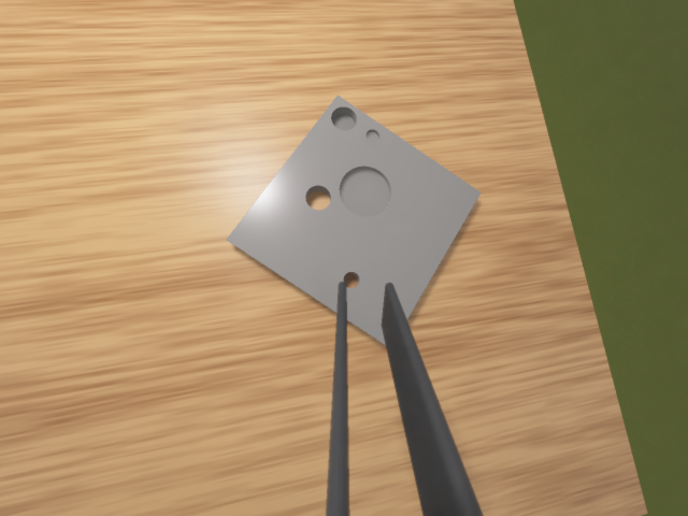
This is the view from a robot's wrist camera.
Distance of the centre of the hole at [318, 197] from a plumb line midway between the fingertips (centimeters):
9.8
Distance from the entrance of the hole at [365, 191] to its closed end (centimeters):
0.6
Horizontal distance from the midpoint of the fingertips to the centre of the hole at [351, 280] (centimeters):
1.8
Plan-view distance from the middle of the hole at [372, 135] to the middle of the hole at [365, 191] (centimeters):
6.2
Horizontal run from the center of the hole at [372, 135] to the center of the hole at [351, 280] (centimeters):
15.2
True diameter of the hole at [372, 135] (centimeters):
1.4
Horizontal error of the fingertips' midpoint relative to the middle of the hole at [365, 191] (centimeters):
10.7
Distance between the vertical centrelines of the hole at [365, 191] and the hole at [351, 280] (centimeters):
9.0
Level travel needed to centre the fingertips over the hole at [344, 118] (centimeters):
18.2
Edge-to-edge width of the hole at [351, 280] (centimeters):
1.6
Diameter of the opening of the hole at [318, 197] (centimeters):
2.5
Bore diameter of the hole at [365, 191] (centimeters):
5.3
